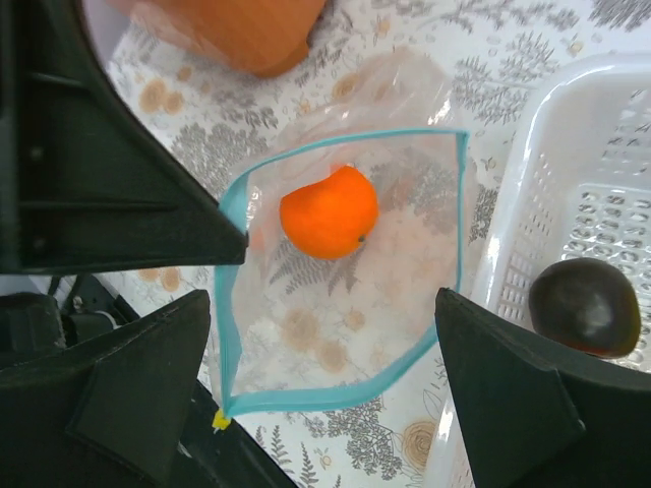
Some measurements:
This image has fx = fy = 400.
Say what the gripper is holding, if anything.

Nothing

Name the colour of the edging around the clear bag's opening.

Teal

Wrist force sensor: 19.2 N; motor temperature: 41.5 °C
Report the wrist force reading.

The wrist force reading is 19.2 N.

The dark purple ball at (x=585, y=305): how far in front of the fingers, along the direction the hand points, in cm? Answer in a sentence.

Moving straight along its axis, the tool tip reaches the level of the dark purple ball at (x=585, y=305) after 4.3 centimetres.

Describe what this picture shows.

A dark gripper is above a table with a floral-patterned covering, where a round orange item sits at a clear bag with a coloured rim, beside a white basket containing a dark round item.

